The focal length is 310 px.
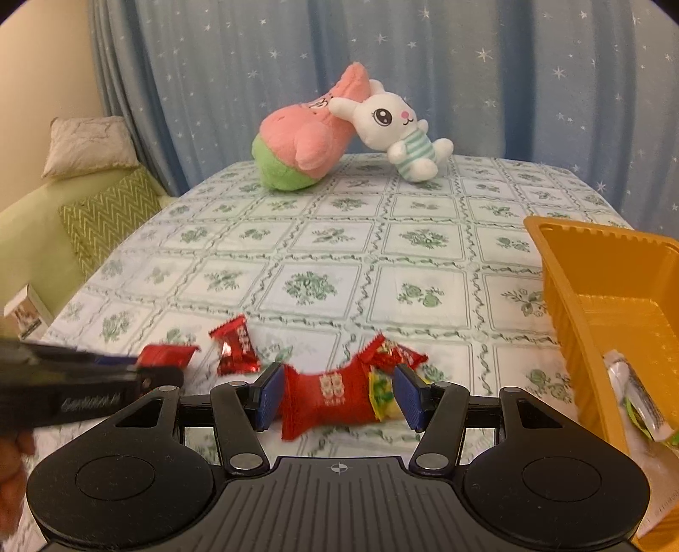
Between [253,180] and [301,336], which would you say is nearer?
[301,336]

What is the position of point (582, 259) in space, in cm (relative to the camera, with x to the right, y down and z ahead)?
(22.1, -3.1, 22.4)

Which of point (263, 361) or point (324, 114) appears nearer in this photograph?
point (263, 361)

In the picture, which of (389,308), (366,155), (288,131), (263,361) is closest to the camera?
(263,361)

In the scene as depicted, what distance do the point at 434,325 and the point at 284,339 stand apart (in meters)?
0.12

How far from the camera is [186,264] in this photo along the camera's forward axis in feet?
1.16

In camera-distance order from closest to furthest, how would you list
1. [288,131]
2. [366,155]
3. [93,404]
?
[93,404]
[288,131]
[366,155]

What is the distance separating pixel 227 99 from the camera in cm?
84.3

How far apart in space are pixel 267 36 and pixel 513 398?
3.160 ft

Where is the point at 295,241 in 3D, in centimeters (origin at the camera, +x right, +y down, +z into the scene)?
(-4.9, -5.9, 35.6)

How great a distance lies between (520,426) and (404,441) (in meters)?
0.12

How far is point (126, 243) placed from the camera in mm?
425

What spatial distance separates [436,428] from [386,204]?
372 mm

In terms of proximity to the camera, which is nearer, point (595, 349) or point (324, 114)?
point (595, 349)

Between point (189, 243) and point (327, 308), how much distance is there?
0.24 meters

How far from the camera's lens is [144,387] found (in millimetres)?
148

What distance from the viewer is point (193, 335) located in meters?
0.26

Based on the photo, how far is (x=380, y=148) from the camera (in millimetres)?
437

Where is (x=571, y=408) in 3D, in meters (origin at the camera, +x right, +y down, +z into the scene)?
(0.157, 0.077, 0.161)

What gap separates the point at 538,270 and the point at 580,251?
0.05 meters

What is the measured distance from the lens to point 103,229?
90.2cm

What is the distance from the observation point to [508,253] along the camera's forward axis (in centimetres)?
29.4

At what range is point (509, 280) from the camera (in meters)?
0.27
